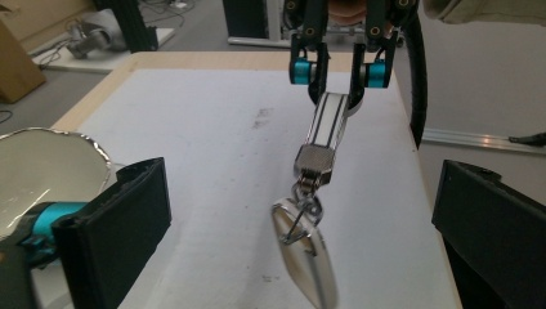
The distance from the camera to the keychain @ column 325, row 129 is 145 mm.
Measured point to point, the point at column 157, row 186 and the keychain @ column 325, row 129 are 90 mm apart.
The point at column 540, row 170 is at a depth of 1158 mm.
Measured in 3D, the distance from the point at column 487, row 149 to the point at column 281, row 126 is 1283 mm.
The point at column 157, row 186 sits 83 mm from the camera.
